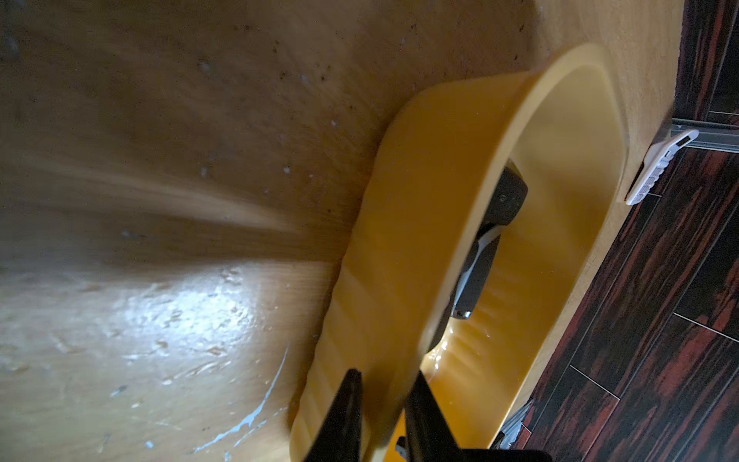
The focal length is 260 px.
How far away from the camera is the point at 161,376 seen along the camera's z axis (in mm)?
99

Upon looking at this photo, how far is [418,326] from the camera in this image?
0.268 feet

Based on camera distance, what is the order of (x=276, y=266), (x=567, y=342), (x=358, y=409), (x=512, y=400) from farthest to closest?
(x=567, y=342), (x=512, y=400), (x=276, y=266), (x=358, y=409)

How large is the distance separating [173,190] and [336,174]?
5.7 centimetres

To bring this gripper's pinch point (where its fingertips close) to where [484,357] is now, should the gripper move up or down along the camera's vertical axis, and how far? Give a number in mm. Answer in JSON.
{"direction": "down", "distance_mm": 47}

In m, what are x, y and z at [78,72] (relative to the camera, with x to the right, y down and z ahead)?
(-0.071, -0.036, 0.062)

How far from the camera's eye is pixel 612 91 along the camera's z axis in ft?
0.344

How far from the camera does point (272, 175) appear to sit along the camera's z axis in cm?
9.7

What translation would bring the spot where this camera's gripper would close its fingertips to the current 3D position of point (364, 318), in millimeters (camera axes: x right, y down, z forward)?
(-6, -18, 11)

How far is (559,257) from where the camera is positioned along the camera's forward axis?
7.49 inches

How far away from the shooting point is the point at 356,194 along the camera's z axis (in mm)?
124

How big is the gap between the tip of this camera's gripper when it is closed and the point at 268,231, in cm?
6.8

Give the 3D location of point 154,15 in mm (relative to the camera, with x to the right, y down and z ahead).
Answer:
(-57, -52, 65)

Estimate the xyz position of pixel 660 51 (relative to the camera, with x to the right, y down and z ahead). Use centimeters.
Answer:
(36.1, -22.0, 33.1)

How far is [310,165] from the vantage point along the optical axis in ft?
0.343

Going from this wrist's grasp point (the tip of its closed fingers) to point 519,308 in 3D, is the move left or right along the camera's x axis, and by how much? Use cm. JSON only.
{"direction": "right", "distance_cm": 11.2}

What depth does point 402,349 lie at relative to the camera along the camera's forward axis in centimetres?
8.4

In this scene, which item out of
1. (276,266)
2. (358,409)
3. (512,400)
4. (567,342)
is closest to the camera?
(358,409)

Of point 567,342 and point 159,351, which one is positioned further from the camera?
point 567,342

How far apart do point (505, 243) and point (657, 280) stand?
669 millimetres

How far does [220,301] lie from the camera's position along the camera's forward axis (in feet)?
0.336

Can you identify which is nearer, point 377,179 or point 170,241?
point 170,241

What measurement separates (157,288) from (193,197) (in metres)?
0.032

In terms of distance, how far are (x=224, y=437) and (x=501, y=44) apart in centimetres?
24.3

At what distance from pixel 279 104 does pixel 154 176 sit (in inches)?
1.70

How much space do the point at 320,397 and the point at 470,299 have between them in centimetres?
12.8

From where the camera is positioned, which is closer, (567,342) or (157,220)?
(157,220)
